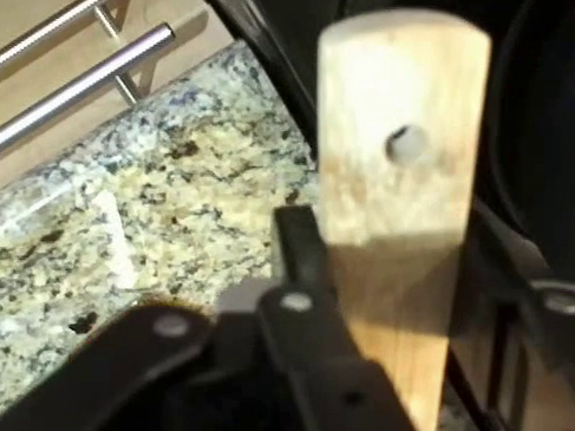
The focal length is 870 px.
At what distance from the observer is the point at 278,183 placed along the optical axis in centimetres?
39.7

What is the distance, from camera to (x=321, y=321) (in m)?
0.125

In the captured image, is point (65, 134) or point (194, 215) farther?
point (65, 134)

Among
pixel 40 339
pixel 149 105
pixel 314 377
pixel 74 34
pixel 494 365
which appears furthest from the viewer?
pixel 74 34

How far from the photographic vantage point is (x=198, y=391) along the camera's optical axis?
0.382ft

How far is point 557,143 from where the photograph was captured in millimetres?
307

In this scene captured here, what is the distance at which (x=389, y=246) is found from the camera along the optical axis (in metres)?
0.155

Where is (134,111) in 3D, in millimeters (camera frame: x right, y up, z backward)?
(-68, 46, -375)

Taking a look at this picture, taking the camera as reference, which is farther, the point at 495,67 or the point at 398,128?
the point at 495,67

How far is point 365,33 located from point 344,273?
4.4cm

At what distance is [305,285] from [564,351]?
38mm

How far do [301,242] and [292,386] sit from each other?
54 millimetres

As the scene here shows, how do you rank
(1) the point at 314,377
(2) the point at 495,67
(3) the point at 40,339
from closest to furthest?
(1) the point at 314,377
(2) the point at 495,67
(3) the point at 40,339

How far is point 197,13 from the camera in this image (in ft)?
1.634

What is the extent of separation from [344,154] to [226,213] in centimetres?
25.5

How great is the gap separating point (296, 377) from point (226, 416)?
0.070ft

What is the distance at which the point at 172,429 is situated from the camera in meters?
0.116

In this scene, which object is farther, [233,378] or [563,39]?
[563,39]

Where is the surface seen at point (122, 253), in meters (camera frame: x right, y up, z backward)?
(-0.076, -0.017, -0.393)

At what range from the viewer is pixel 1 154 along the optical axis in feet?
1.470

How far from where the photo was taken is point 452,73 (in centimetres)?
14.1

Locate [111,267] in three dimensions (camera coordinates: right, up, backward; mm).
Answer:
(-81, -24, -395)

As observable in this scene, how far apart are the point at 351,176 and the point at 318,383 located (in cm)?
5.4
